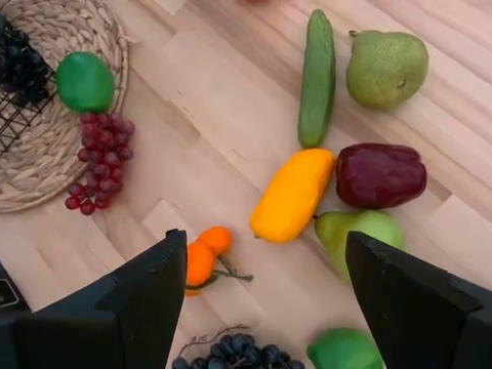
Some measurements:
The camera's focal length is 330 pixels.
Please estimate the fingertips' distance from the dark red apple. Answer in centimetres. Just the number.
23.9
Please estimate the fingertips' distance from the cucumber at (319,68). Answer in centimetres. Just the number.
31.0
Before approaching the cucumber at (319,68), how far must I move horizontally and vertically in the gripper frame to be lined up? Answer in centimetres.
right by 7.8 / up by 5.0
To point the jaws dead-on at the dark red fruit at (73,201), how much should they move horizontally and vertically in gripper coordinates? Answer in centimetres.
left by 22.1 / down by 10.8
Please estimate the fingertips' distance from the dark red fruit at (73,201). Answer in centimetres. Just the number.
37.9
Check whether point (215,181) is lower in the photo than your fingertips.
no
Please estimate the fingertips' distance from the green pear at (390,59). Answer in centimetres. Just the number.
28.3
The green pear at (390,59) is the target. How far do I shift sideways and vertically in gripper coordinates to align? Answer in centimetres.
right by 13.3 / up by 5.9
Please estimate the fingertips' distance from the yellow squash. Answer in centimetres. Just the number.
23.0
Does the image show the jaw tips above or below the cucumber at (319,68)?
below
